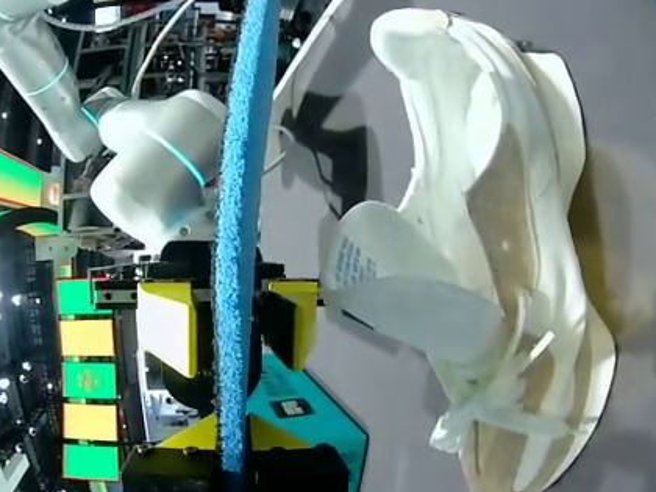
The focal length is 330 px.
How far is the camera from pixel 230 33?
231.5 cm

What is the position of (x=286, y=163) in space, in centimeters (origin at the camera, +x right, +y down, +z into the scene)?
(-8.4, -18.1, 70.6)

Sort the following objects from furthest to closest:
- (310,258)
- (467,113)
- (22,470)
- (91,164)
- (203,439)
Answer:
1. (22,470)
2. (91,164)
3. (310,258)
4. (467,113)
5. (203,439)

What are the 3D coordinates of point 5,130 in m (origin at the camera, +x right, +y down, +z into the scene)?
(-5.633, -2.543, 3.655)

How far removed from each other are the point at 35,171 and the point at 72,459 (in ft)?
20.08

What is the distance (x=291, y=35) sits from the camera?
8.157ft

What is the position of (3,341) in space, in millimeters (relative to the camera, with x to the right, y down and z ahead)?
(-5729, 1545, 3611)

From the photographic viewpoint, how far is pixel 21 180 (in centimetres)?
391.8

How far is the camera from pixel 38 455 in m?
3.74

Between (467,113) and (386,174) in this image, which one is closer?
(467,113)

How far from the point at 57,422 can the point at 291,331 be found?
26.240ft

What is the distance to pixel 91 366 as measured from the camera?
16.748 feet

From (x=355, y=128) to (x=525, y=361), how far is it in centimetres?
37.6

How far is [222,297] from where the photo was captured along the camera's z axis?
0.232 feet

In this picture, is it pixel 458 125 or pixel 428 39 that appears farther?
pixel 458 125

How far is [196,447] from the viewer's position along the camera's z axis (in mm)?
76

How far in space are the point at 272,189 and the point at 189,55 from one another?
209.6 cm

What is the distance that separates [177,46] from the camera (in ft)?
6.76

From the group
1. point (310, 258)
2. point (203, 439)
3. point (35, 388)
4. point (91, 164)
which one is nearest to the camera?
point (203, 439)

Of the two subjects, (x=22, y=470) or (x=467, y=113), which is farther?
(x=22, y=470)

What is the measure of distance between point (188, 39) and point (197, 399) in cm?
275.1

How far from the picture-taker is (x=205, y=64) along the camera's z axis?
2190mm

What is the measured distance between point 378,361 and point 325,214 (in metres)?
0.25
